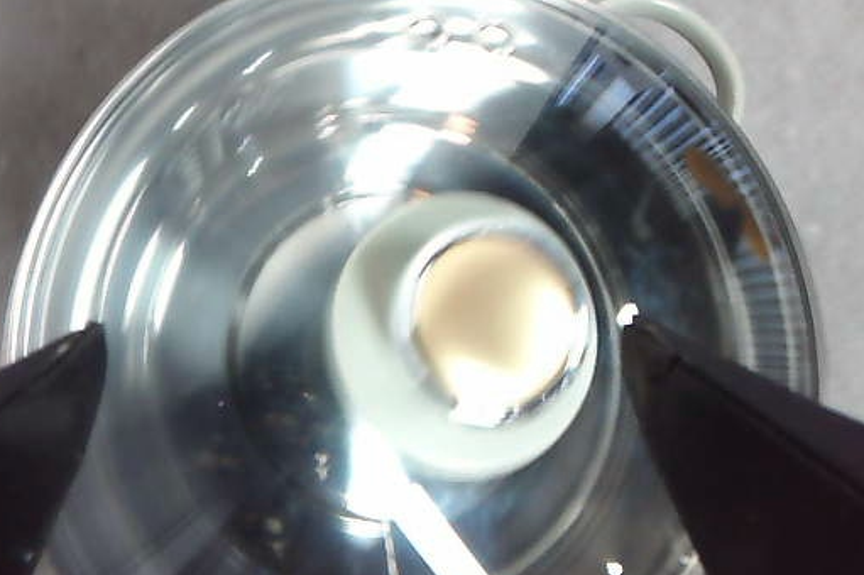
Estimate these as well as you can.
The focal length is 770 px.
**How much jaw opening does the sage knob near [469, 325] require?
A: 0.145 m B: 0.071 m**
B

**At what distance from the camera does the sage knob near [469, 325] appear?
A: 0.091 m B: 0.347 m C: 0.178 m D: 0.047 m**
C

